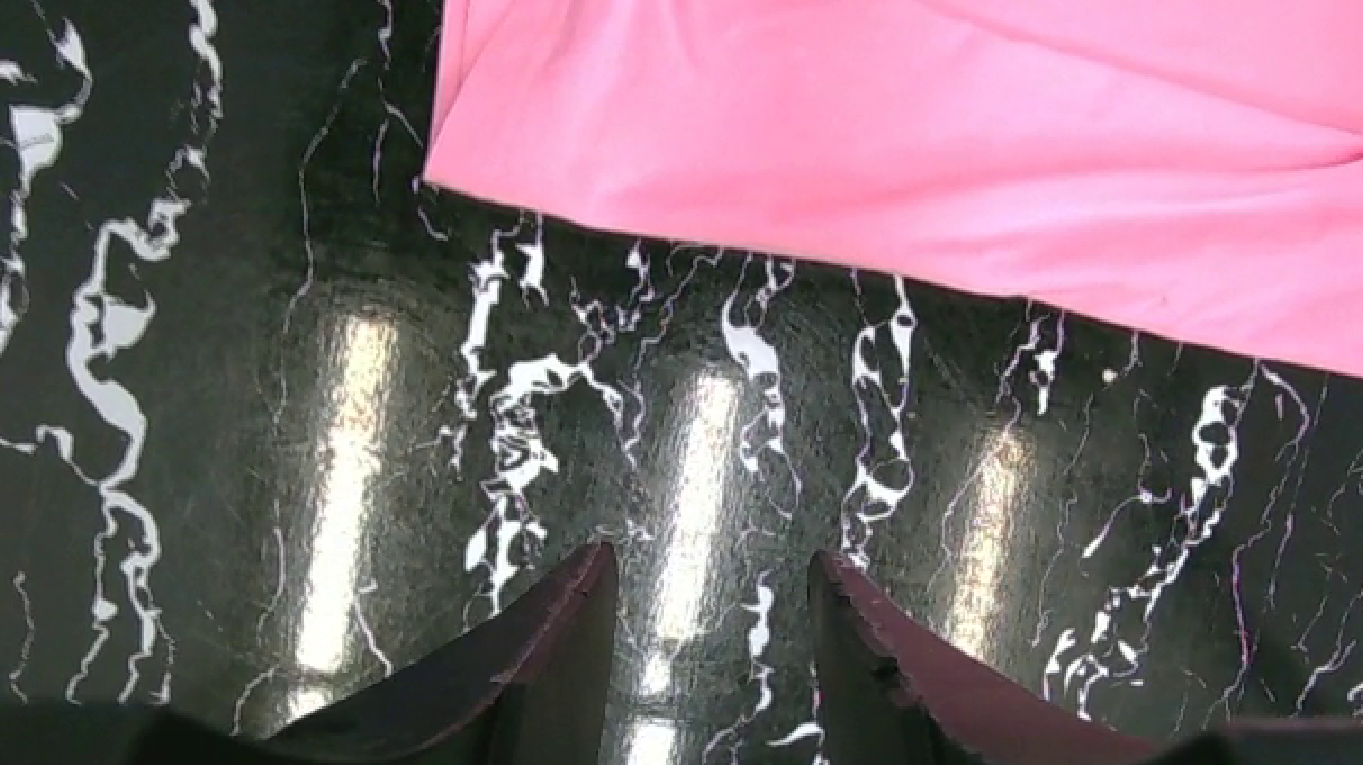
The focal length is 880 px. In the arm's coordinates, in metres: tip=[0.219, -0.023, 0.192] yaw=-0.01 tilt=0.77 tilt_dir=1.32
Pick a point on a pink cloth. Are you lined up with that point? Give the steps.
Pink cloth: at (1148, 120)
Where the gripper would land if lowered vertically: (605, 446)
Gap right in the image ~ 0.221 m
Gap up in the image ~ 0.133 m
Image right, in the arm's axes = (cos(yaw), sin(yaw)) = (cos(-0.01), sin(-0.01)) = (1.000, -0.010)
Image up, in the arm's axes = (-sin(yaw), cos(yaw)) = (0.010, 1.000)
Move = gap right * image right + gap up * image up = 0.221 * (1.000, -0.010) + 0.133 * (0.010, 1.000) = (0.222, 0.131) m
Target = tip + move = (0.219, -0.023) + (0.222, 0.131) = (0.441, 0.108) m
Distance to move = sqrt(0.222**2 + 0.131**2) = 0.258 m
Lined up (within 0.02 m)? 0.258 >= 0.02, so no
